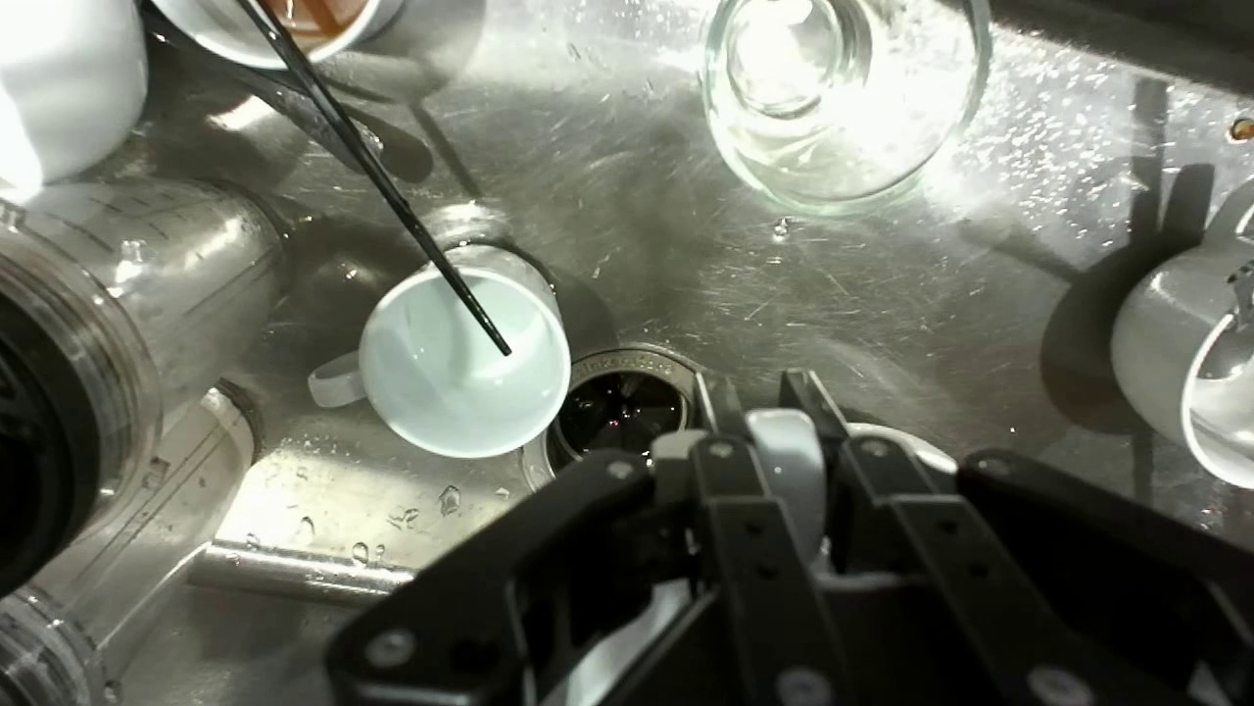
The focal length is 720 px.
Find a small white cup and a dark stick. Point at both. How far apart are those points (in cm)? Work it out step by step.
Small white cup: at (467, 400), depth ≈ 31.5 cm
Dark stick: at (276, 32), depth ≈ 24.3 cm
Difference in the image plane ≈ 13.8 cm
Depth difference = 31.5 - 24.3 = 7.2 cm
Total distance = √(difference in the image plane² + depth difference²) = √(13.8² + 7.2²) = 15.6 cm
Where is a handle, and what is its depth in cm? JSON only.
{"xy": [337, 388], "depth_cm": 30.8}
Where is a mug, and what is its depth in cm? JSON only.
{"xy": [1181, 344], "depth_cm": 31.3}
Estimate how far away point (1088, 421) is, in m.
0.406
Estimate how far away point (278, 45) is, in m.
0.245
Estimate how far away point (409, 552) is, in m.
0.414
